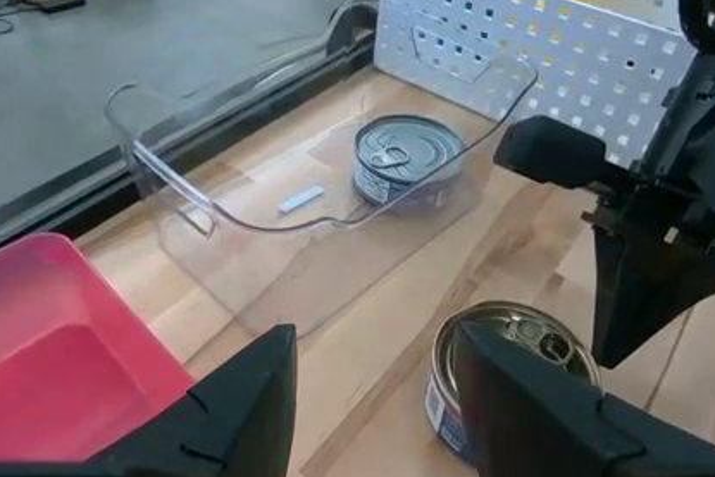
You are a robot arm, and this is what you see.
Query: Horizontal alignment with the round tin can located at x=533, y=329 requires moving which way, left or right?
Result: right
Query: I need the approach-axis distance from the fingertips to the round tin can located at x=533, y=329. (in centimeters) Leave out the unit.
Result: 15.0
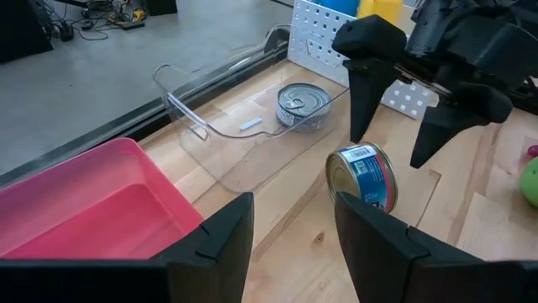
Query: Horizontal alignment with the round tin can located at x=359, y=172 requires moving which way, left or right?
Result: right
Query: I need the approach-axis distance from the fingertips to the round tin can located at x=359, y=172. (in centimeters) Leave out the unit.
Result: 15.4
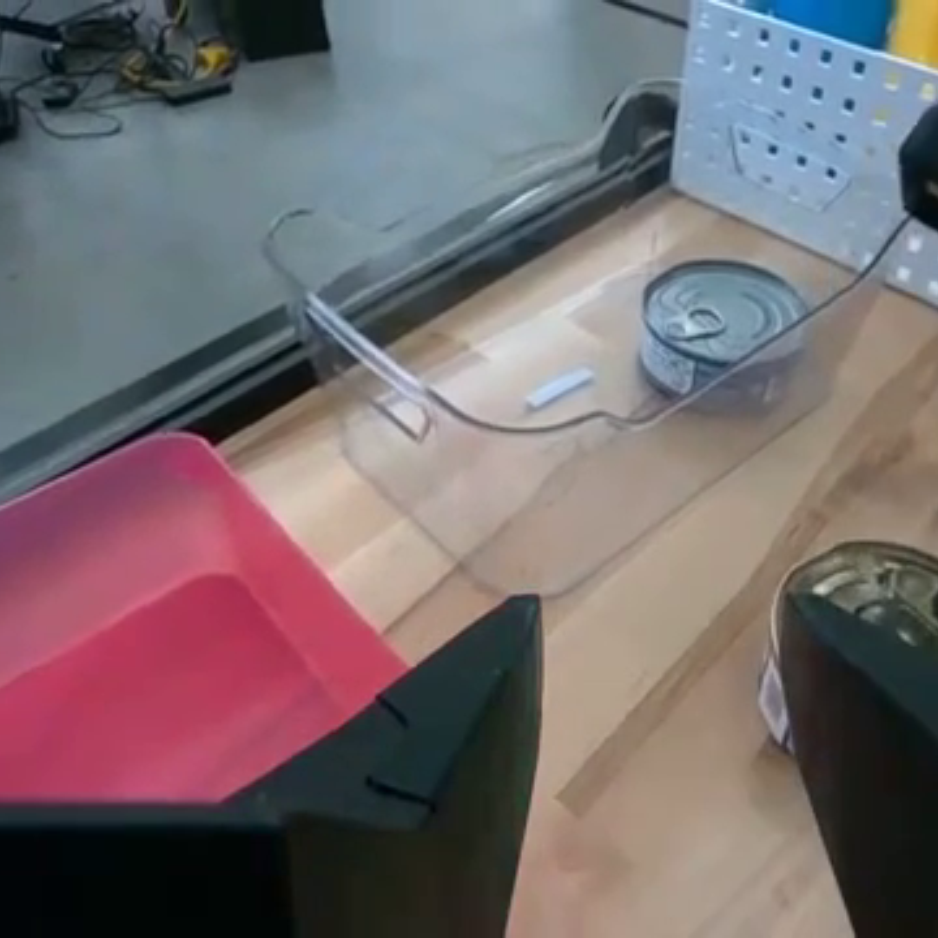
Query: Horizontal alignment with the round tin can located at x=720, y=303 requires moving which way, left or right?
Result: right
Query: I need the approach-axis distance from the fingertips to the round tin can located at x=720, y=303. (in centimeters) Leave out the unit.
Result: 34.1
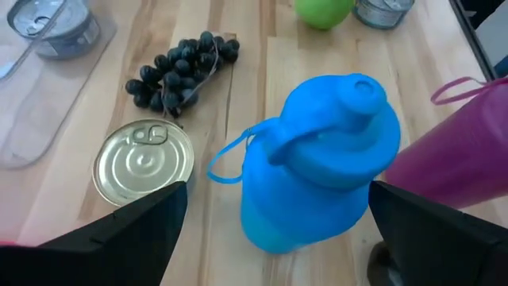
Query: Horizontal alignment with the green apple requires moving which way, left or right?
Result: right
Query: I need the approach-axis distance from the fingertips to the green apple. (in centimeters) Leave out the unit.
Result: 28.4
